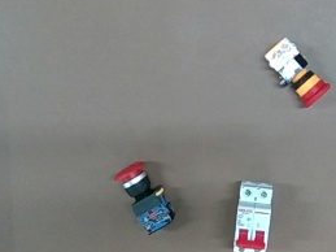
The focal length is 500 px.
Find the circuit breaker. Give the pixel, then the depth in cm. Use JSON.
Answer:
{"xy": [253, 219], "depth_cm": 52.3}

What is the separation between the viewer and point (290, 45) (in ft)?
1.75

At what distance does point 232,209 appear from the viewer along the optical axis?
1.938ft

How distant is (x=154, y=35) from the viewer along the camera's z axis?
587 millimetres

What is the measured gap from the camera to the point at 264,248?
20.51 inches

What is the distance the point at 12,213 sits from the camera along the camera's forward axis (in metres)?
0.64

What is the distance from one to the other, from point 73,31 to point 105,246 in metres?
0.25

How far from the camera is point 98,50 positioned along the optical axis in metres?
0.60

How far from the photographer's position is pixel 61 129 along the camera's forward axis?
61.9 centimetres

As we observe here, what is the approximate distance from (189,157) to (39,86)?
0.631 ft

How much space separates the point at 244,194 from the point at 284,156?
0.07 metres

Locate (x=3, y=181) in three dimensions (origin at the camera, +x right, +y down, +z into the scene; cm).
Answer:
(-18.9, 6.5, 63.9)

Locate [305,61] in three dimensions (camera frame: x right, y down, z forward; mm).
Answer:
(151, -71, 537)

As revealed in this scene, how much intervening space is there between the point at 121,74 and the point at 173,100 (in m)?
0.07

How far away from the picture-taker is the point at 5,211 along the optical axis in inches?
25.30
